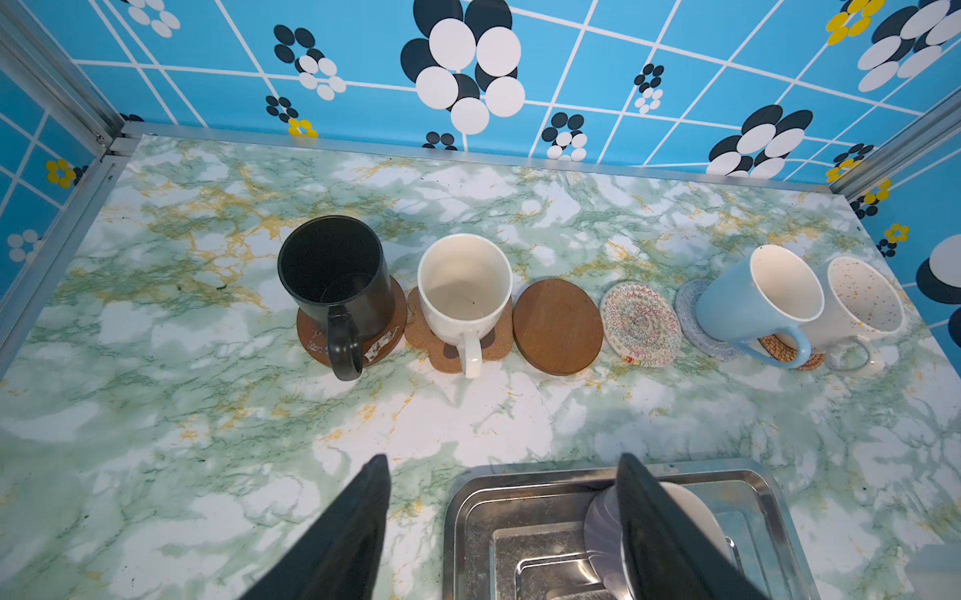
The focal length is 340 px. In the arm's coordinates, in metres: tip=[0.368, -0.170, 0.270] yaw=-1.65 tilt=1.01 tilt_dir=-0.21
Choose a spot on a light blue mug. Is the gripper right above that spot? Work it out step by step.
Light blue mug: pixel (755, 300)
Where the gripper would land: (443, 483)
Error right in the picture ≈ 0.295 m
Error up in the picture ≈ 0.149 m
Picture right, in the arm's axes = (cos(yaw), sin(yaw)) = (cos(-1.65), sin(-1.65)) = (-0.079, -0.997)
Picture up, in the arm's axes = (-sin(yaw), cos(yaw)) = (0.997, -0.079)
Move = error right × picture right + error up × picture up = 0.295 × (-0.079, -0.997) + 0.149 × (0.997, -0.079) = (0.125, -0.306) m
Target = tip + move = (0.368, -0.170) + (0.125, -0.306) = (0.493, -0.476) m
Distance to move = √(0.125² + (-0.306)²) = 0.331 m
Lined up (within 0.02 m)? 0.331 ≥ 0.02, so no
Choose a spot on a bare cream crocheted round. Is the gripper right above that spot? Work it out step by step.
Bare cream crocheted round: pixel (640, 323)
Where the gripper would land: (443, 483)
Error right in the picture ≈ 0.229 m
Error up in the picture ≈ 0.162 m
Picture right, in the arm's axes = (cos(yaw), sin(yaw)) = (cos(-1.65), sin(-1.65)) = (-0.079, -0.997)
Picture up, in the arm's axes = (-sin(yaw), cos(yaw)) = (0.997, -0.079)
Move = error right × picture right + error up × picture up = 0.229 × (-0.079, -0.997) + 0.162 × (0.997, -0.079) = (0.143, -0.241) m
Target = tip + move = (0.368, -0.170) + (0.143, -0.241) = (0.511, -0.411) m
Distance to move = √(0.143² + (-0.241)²) = 0.280 m
Lined up (within 0.02 m)? 0.280 ≥ 0.02, so no
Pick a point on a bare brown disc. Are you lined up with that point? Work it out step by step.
Bare brown disc: pixel (556, 325)
Where the gripper would land: (443, 483)
Error right in the picture ≈ 0.119 m
Error up in the picture ≈ 0.152 m
Picture right, in the arm's axes = (cos(yaw), sin(yaw)) = (cos(-1.65), sin(-1.65)) = (-0.079, -0.997)
Picture up, in the arm's axes = (-sin(yaw), cos(yaw)) = (0.997, -0.079)
Move = error right × picture right + error up × picture up = 0.119 × (-0.079, -0.997) + 0.152 × (0.997, -0.079) = (0.142, -0.131) m
Target = tip + move = (0.368, -0.170) + (0.142, -0.131) = (0.510, -0.301) m
Distance to move = √(0.142² + (-0.131)²) = 0.193 m
Lined up (within 0.02 m)? 0.193 ≥ 0.02, so no
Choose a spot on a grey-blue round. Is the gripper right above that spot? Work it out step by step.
Grey-blue round: pixel (688, 317)
Where the gripper would land: (443, 483)
Error right in the picture ≈ 0.299 m
Error up in the picture ≈ 0.174 m
Picture right, in the arm's axes = (cos(yaw), sin(yaw)) = (cos(-1.65), sin(-1.65)) = (-0.079, -0.997)
Picture up, in the arm's axes = (-sin(yaw), cos(yaw)) = (0.997, -0.079)
Move = error right × picture right + error up × picture up = 0.299 × (-0.079, -0.997) + 0.174 × (0.997, -0.079) = (0.150, -0.312) m
Target = tip + move = (0.368, -0.170) + (0.150, -0.312) = (0.518, -0.482) m
Distance to move = √(0.150² + (-0.312)²) = 0.346 m
Lined up (within 0.02 m)? 0.346 ≥ 0.02, so no
